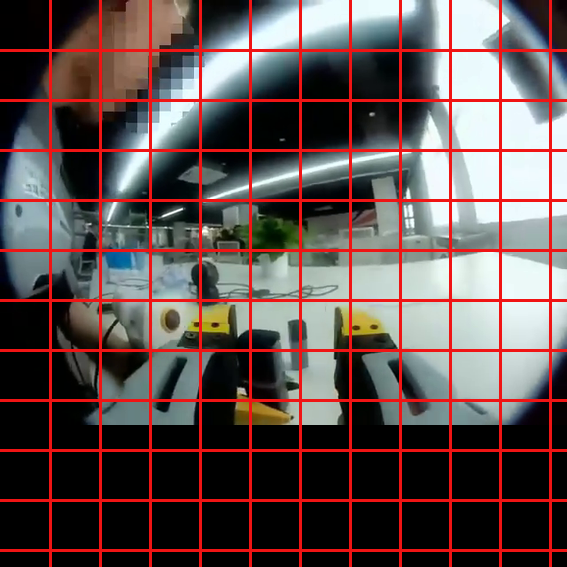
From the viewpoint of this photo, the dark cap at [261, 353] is 0.10 m away.
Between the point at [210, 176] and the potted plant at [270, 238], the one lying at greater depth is the point at [210, 176].
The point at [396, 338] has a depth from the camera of 0.25 m.
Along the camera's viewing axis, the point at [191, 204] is 5.04 m out.
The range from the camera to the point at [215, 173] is 3.80 m.
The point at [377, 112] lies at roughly 2.31 m from the camera.
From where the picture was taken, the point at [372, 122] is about 2.57 m away.
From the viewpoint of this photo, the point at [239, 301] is 0.56 m away.
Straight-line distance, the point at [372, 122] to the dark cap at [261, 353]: 3.26 m.
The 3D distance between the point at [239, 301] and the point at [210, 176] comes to 3.92 m.
